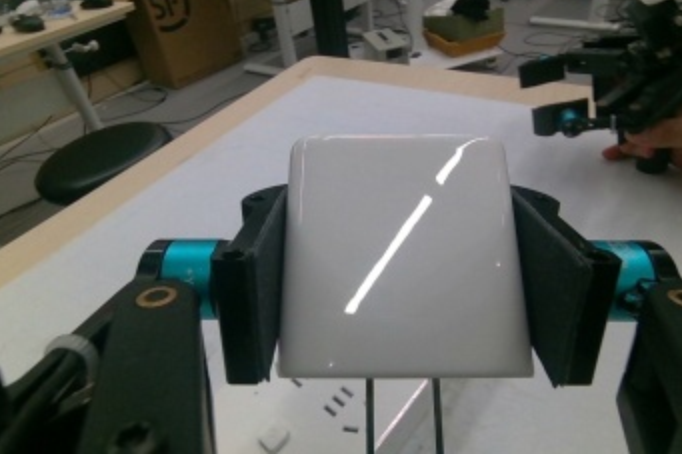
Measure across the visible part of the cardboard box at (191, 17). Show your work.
Real size ~ 58.2 cm
Opposite edges: (132, 39), (228, 4)
Size in pixels = sqrt((228 - 132)**2 + (39 - 4)**2) = 102 px
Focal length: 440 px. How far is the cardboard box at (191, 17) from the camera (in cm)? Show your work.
Depth = focal length * real size / size in pixels = 440 * 58.2 / 102 = 251.1 cm
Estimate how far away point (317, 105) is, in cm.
56.2
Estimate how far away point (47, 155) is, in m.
1.99
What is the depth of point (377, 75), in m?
0.65
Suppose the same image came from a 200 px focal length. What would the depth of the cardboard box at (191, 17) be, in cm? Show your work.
Depth = focal length * real size / size in pixels = 200 * 58.2 / 102 = 114.1 cm
